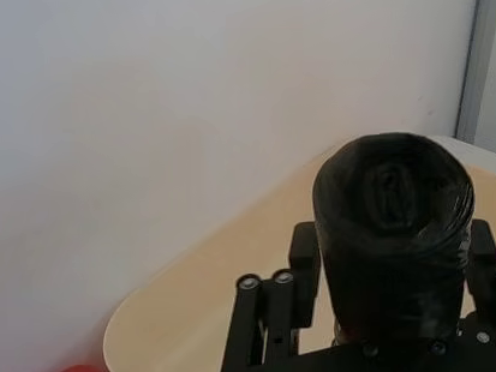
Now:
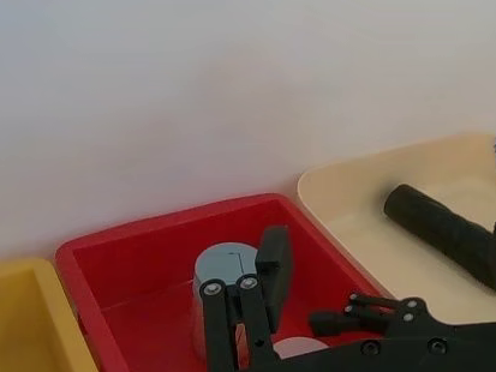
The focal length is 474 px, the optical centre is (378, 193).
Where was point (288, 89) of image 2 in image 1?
[15, 230]
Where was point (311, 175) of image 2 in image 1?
[128, 304]
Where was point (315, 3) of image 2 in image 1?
out of view
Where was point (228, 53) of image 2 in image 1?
out of view
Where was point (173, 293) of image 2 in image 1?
out of view
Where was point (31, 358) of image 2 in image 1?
out of view
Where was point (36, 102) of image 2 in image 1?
out of view
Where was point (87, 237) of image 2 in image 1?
out of view
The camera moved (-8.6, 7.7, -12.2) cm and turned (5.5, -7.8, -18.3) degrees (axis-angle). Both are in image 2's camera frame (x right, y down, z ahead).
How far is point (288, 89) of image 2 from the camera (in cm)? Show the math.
In image 1: (15, 230)
Lens distortion: too large to triangulate
Estimated depth ≈ 40.1 cm
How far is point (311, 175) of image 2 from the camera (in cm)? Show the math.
In image 1: (128, 304)
Lens distortion: small
With the camera's turn undone = (128, 304) rotated by (-5.5, 7.8, 18.3) degrees = (173, 272)
Disparity in x = 173 - 311 = -138 px
Pixels from centre = 173 - 378 = -205 px
Depth = (focal length × move right - pixels from centre × move ahead) / disparity = (474 × (-8.6) - (-205) × (-12.2)) / (-138) = (-4076.4 - 2501) / (-138) = -6577.4 / (-138) = 47.7 cm
